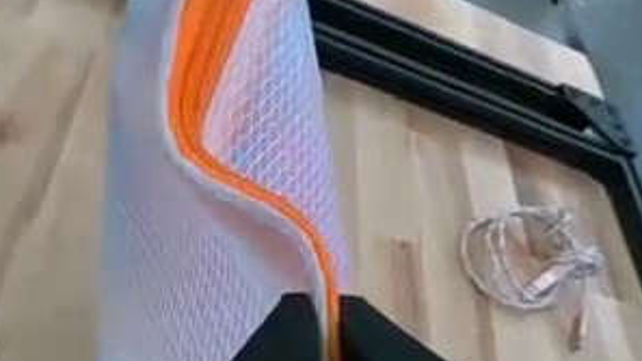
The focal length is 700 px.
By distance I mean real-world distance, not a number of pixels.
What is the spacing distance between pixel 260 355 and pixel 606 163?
0.552 m

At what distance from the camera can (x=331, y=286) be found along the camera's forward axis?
0.107 meters

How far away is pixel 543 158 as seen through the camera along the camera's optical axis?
1.862ft

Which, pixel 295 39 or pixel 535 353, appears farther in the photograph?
pixel 535 353

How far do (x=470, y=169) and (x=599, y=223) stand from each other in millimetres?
116

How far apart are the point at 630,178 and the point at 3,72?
46.6cm

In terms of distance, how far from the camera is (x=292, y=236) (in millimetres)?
121

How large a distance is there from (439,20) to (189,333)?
1.799 ft

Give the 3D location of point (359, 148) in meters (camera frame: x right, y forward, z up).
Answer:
(0.025, 0.470, 0.021)

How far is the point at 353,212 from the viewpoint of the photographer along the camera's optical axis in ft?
1.401

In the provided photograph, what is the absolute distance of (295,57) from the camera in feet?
0.497

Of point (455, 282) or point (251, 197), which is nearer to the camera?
point (251, 197)

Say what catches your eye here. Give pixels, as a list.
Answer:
- mesh pouch [223, 189]

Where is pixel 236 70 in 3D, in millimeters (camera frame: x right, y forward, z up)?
(-18, 143, 22)

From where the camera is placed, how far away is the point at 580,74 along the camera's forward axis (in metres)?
0.694

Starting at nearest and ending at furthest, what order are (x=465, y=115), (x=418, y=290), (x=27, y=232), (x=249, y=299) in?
(x=249, y=299) < (x=27, y=232) < (x=418, y=290) < (x=465, y=115)

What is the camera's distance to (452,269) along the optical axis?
0.437 m

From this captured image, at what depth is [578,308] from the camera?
456 millimetres
